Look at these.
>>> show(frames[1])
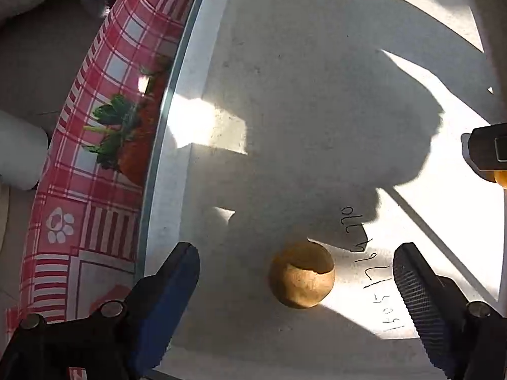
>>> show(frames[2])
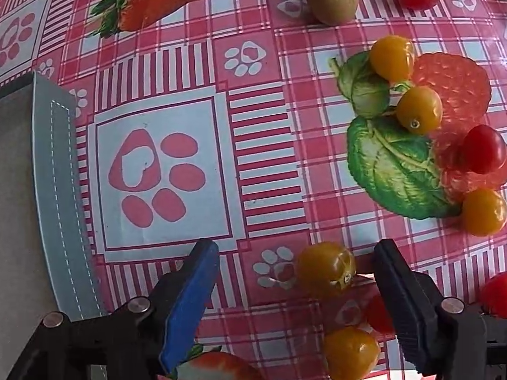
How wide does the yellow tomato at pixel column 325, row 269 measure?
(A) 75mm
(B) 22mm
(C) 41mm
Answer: (B) 22mm
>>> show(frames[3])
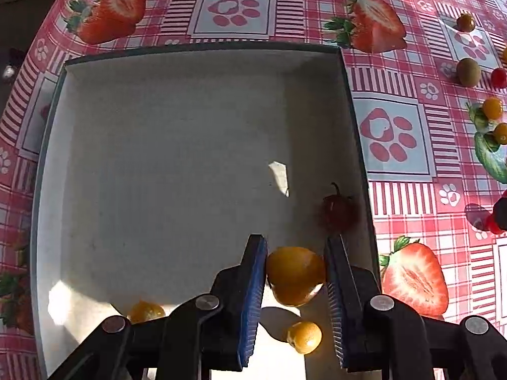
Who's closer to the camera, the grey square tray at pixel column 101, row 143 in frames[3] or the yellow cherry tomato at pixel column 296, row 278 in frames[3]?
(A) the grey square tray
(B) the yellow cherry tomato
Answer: (B) the yellow cherry tomato
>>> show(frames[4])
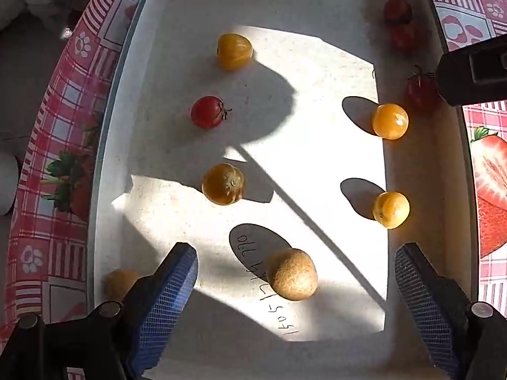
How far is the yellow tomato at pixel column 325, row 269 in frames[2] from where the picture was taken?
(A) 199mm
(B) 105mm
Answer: (B) 105mm
